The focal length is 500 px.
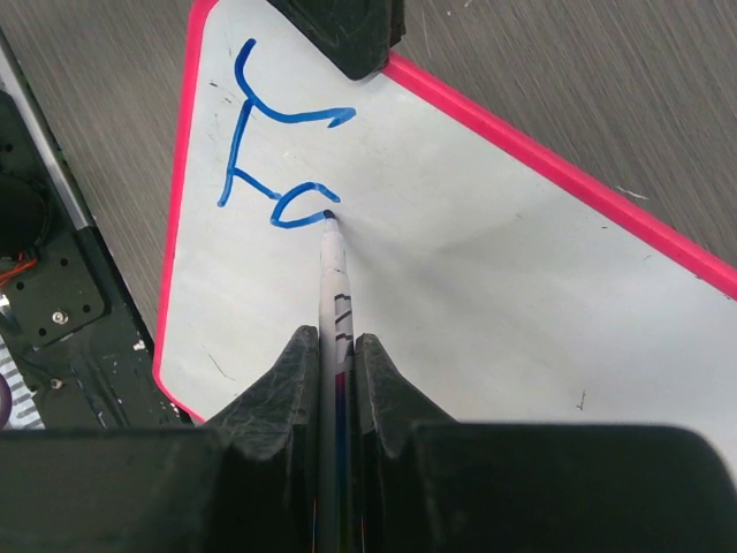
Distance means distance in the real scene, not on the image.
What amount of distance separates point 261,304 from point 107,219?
0.224 m

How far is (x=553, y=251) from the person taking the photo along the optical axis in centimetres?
15.2

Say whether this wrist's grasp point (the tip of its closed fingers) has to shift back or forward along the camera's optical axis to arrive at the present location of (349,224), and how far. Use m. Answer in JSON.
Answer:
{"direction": "forward", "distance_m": 0.032}

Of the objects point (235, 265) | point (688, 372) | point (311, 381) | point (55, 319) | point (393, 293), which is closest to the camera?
point (311, 381)

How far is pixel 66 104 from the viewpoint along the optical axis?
0.387 meters

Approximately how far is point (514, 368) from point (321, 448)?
10.7 cm

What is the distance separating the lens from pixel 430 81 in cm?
13.8

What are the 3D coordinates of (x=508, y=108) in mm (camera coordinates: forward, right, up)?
(378, 104, 126)

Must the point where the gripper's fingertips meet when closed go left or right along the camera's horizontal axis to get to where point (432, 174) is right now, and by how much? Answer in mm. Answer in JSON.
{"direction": "right", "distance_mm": 28}

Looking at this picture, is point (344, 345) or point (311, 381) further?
point (344, 345)

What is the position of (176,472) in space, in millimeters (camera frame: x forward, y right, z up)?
(33, -13, -13)

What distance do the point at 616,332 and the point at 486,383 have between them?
57mm

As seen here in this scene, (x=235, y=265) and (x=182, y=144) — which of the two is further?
(x=235, y=265)

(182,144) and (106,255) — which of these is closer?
(182,144)

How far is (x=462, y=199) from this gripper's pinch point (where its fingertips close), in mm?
58

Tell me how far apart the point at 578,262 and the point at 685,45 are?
327mm

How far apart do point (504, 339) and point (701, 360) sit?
59 mm

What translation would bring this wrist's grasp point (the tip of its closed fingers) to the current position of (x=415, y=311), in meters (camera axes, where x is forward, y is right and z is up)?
(0.044, 0.027, 0.006)

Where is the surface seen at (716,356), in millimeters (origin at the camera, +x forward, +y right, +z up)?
(150, 103, -24)

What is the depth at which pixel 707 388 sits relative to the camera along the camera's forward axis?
0.158 m

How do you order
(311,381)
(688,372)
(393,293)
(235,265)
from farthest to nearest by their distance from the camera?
(235,265) > (393,293) > (688,372) > (311,381)

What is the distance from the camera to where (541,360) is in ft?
0.590

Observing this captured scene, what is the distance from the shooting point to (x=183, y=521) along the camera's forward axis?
34 millimetres

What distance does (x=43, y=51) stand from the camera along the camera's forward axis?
0.388 metres

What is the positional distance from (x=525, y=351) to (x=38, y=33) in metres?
0.443

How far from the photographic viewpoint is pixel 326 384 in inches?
4.69

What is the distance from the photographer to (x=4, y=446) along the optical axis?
0.032 m
